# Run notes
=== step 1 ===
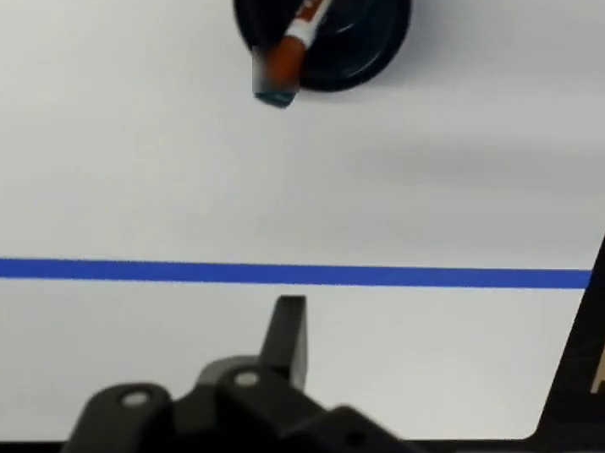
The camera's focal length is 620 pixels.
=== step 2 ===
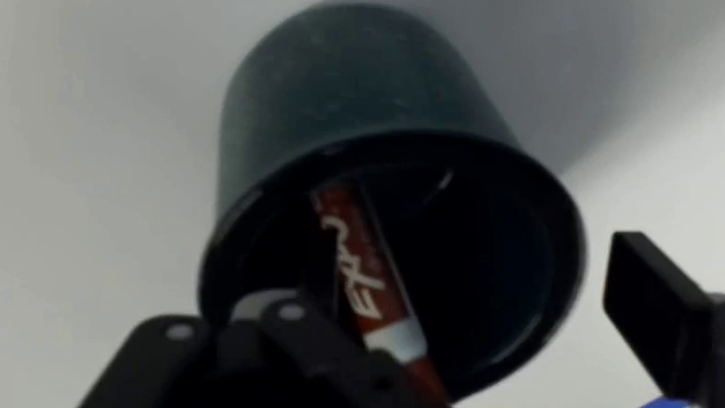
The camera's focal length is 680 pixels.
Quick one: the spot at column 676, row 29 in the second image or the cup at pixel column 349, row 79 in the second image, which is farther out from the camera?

The spot at column 676, row 29 in the second image.

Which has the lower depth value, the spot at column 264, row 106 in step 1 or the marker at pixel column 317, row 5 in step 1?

The marker at pixel column 317, row 5 in step 1.

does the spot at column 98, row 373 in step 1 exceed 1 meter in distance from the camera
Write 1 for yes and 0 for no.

0

